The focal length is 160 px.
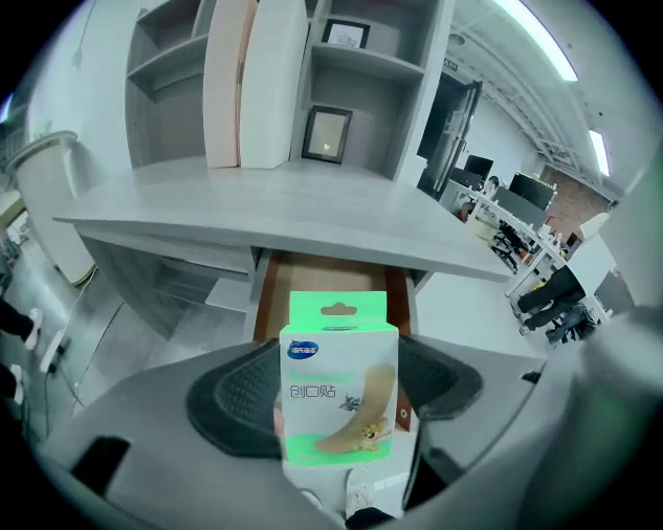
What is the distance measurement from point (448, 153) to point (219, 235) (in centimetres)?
349.6

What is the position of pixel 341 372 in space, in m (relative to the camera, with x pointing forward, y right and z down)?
(0.079, 0.006, 0.060)

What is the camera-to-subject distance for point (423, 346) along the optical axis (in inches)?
2.64

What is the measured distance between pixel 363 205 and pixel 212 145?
281 millimetres

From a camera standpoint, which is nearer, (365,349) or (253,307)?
(365,349)

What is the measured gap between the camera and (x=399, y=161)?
322mm

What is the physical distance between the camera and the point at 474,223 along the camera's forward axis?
1911 millimetres

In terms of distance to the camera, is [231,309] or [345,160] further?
[231,309]

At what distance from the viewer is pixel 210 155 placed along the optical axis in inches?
8.09

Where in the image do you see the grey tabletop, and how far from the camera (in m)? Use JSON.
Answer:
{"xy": [260, 201], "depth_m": 0.130}

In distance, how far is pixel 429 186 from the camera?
2.654 m

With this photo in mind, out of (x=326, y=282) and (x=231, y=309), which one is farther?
(x=231, y=309)

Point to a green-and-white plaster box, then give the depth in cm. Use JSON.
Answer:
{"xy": [337, 348], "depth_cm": 8.2}

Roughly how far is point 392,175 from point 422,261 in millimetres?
347

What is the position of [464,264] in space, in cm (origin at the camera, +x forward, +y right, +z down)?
(11.3, 11.5, 0.0)

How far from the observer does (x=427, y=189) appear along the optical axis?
2721 mm

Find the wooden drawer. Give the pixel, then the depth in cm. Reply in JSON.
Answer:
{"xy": [329, 279], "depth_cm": 24.3}

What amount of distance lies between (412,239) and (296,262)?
175 mm

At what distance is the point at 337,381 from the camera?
0.256 feet

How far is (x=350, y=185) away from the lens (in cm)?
22.2
